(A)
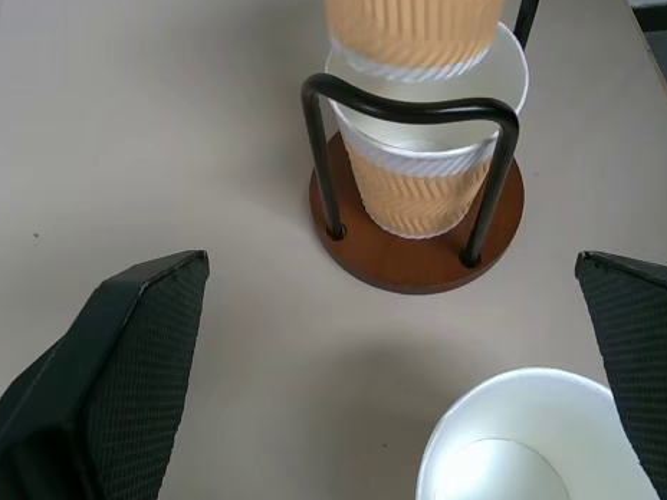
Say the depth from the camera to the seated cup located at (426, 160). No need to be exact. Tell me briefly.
193 millimetres.
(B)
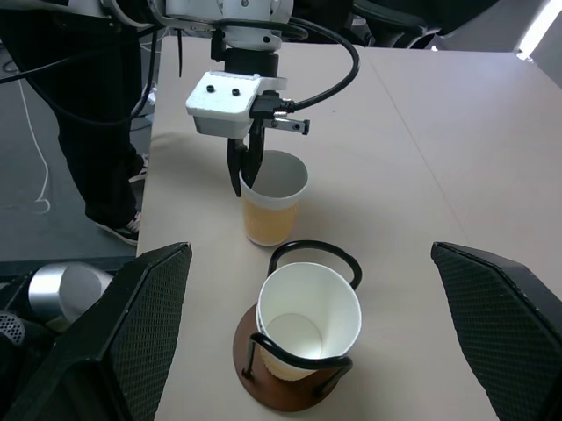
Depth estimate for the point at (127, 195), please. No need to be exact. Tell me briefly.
Around 1111 millimetres.
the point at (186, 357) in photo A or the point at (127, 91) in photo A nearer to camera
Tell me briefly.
The point at (186, 357) in photo A is nearer.
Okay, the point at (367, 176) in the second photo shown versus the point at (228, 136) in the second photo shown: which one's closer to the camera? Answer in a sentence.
The point at (228, 136) in the second photo shown is closer to the camera.
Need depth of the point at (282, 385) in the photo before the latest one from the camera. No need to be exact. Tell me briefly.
258 millimetres, roughly.
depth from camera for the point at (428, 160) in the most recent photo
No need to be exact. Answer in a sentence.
The camera is 503 millimetres from the point at (428, 160) in the most recent photo.
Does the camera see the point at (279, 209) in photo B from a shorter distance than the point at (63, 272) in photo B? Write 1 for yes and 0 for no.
1
